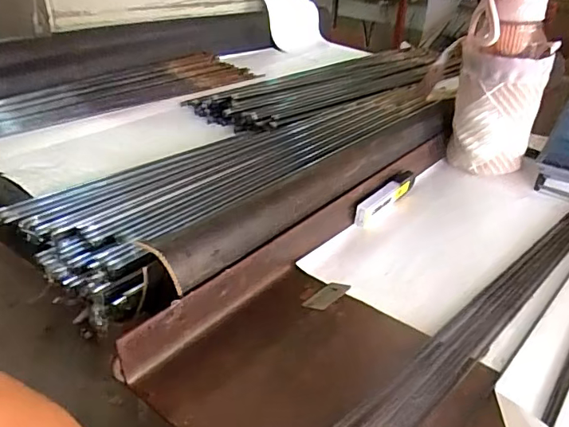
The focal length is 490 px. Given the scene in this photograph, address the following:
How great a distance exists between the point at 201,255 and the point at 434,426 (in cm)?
20.7

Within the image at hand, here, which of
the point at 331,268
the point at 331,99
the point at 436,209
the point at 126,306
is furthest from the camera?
the point at 331,99

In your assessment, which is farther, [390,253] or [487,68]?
[487,68]

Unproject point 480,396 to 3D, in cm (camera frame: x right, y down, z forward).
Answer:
(14.2, 13.2, 35.5)

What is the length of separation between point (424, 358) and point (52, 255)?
356 millimetres

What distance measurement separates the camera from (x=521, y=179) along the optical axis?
0.651 meters

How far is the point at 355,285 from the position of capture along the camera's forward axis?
1.482ft

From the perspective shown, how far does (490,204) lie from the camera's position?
59.7 centimetres

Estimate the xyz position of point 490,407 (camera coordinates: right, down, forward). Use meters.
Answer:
(0.145, 0.136, 0.346)

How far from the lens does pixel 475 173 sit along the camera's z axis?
26.10 inches

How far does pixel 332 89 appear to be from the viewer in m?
0.978

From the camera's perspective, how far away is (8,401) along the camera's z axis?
253 millimetres

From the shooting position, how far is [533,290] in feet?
1.497

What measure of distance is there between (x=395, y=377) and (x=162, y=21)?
0.982m

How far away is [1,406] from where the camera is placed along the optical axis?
24.9 centimetres

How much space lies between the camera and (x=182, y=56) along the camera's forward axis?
3.502ft

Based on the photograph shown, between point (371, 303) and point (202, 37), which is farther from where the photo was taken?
point (202, 37)

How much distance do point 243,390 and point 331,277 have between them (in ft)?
0.487

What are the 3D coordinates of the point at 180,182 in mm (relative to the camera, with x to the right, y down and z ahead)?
(-158, -47, 750)

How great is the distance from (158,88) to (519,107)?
0.623 m

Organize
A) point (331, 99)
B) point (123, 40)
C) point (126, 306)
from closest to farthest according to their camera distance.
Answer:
point (126, 306) → point (331, 99) → point (123, 40)

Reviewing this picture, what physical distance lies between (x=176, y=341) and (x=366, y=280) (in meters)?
0.185
